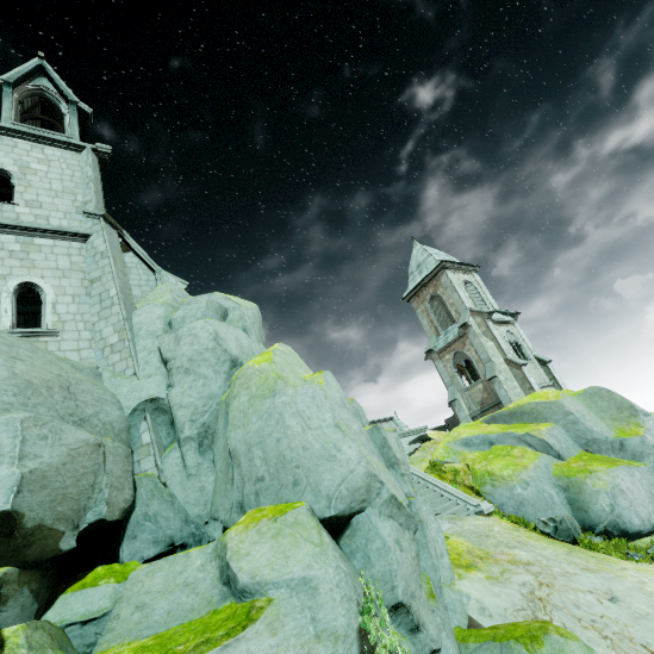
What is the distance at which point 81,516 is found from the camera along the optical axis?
23.7 feet

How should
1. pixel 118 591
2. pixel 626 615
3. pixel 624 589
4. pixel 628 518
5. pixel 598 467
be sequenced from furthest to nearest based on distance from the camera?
pixel 598 467 → pixel 628 518 → pixel 624 589 → pixel 626 615 → pixel 118 591

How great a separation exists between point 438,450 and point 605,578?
34.3 feet

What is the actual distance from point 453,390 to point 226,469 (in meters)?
27.0

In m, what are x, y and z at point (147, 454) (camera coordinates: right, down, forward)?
(-4.90, 3.51, 10.42)

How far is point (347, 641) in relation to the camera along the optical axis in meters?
5.11

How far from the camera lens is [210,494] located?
394 inches

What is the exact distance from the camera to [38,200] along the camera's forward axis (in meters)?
14.4

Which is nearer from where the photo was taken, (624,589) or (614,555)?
(624,589)

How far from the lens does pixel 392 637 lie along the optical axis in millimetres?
5332

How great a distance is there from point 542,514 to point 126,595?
16.0 metres

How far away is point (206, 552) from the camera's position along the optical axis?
625 centimetres

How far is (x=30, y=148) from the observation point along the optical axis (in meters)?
15.5

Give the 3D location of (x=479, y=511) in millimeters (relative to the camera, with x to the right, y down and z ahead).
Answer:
(5893, 7148, 14389)

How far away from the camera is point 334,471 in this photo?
7.19m

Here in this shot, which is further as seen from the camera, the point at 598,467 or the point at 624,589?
the point at 598,467

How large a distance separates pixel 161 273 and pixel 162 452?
1058cm

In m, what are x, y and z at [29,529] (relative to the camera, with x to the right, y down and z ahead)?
(-4.81, 3.30, 6.18)

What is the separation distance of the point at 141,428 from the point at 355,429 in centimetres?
628

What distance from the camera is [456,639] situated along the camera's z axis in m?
8.01

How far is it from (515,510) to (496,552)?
5709 millimetres

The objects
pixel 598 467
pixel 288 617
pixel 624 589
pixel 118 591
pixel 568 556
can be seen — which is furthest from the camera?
pixel 598 467

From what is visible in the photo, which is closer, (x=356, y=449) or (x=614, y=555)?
(x=356, y=449)
